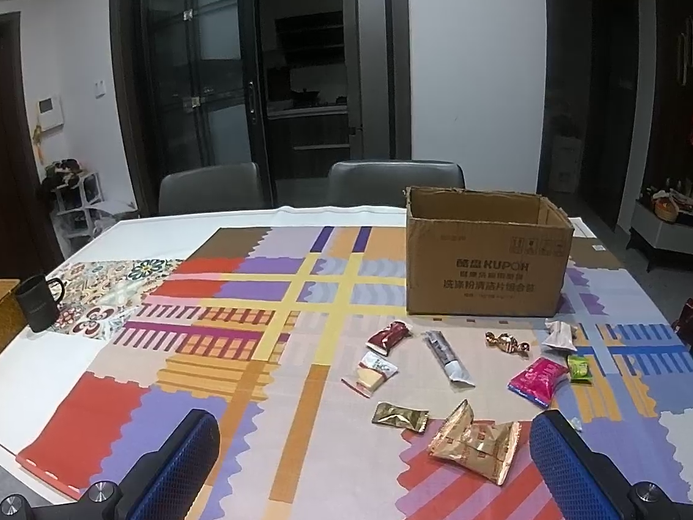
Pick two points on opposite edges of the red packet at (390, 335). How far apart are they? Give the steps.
Real size ≈ 5.7 cm
Endpoints: (374, 350), (405, 324)
Size in pixels = √((405 − 374)² + (350 − 324)²) = 40 px
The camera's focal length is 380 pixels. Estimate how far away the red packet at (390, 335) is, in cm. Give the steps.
Depth = focal length × real size ÷ size in pixels = 380 × 5.7 ÷ 40 = 54.1 cm
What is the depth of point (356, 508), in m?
0.31
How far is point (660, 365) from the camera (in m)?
0.43
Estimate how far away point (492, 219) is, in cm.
60.5
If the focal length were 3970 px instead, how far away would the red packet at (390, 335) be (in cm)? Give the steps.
Depth = focal length × real size ÷ size in pixels = 3970 × 5.7 ÷ 40 = 565.7 cm
